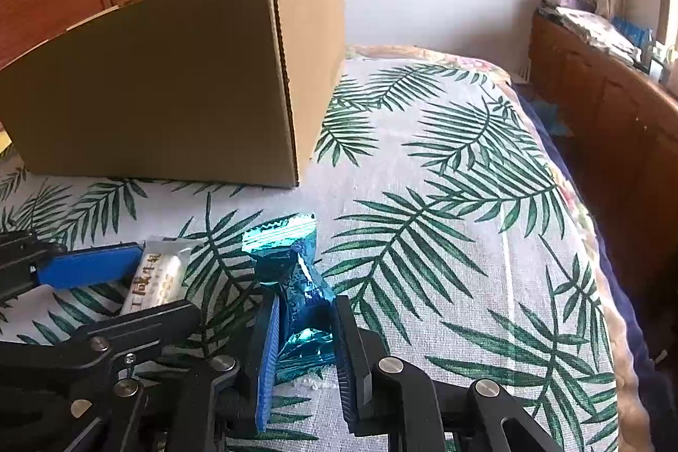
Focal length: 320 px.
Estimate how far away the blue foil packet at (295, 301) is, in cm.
13.1
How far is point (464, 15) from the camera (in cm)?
144.9
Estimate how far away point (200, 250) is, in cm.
16.4
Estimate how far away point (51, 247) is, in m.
0.12
